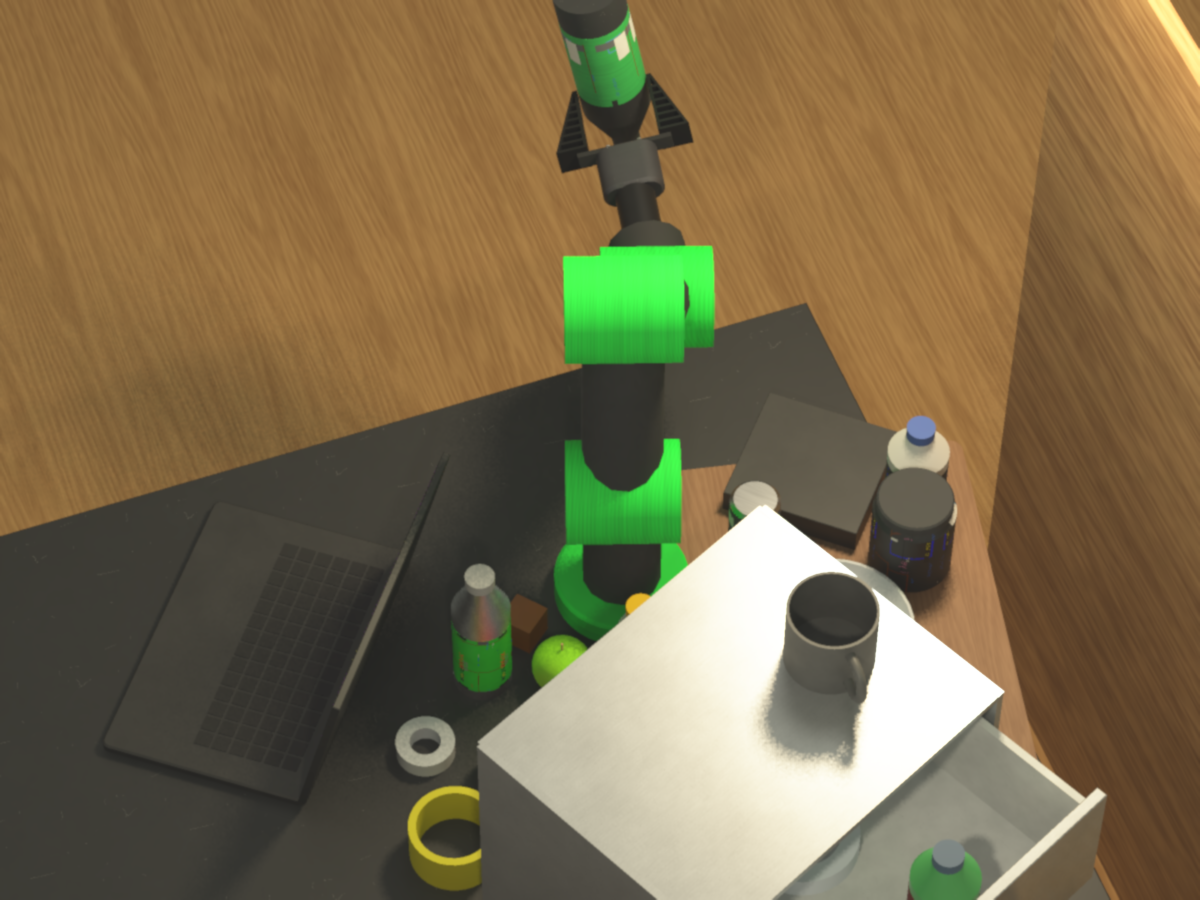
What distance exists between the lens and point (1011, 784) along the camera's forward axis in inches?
160.08

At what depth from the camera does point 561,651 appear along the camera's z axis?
14.336 feet

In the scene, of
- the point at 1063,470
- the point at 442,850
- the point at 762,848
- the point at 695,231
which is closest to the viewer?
the point at 762,848

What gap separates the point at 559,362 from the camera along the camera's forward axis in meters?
5.65

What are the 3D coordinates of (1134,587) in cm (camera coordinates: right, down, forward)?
(59.6, 15.3, 478.1)

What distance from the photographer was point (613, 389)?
13.795 ft

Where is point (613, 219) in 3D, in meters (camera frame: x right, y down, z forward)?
(0.018, -0.312, 5.794)

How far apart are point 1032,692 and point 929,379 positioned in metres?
0.55

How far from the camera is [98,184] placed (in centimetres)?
582.8

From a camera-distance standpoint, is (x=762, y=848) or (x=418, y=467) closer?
(x=762, y=848)

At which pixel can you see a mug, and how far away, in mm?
(832, 634), 4051 mm

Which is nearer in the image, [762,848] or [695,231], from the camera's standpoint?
[762,848]

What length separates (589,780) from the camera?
155.82 inches

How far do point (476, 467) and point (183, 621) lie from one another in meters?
0.36

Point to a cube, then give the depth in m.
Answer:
(527,623), 4.415 m

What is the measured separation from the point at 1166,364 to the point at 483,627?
779 millimetres

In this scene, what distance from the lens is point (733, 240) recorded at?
577.3 cm

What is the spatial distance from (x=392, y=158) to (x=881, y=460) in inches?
58.67

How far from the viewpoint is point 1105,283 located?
459.0cm
